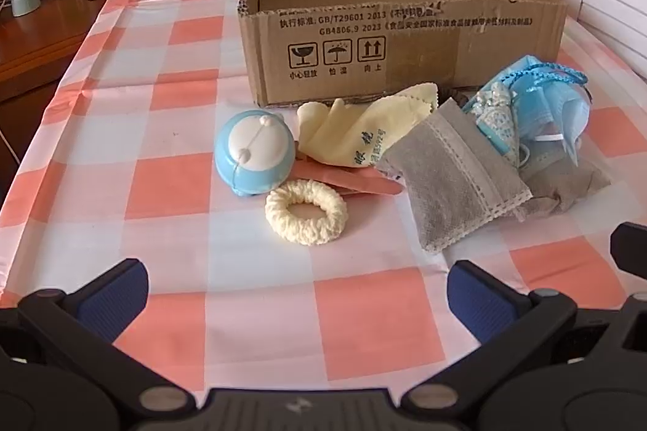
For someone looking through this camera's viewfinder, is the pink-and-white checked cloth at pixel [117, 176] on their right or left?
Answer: left
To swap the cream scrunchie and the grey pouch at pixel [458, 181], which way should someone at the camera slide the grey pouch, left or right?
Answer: left
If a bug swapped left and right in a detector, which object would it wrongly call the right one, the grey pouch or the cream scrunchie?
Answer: the cream scrunchie
